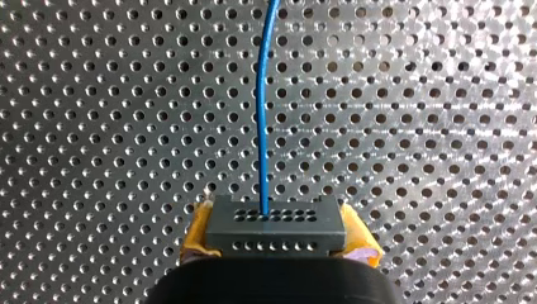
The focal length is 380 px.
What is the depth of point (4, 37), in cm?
31.9
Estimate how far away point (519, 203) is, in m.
0.31
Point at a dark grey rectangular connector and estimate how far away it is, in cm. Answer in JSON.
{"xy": [300, 229], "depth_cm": 10.8}
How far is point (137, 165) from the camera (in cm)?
33.1
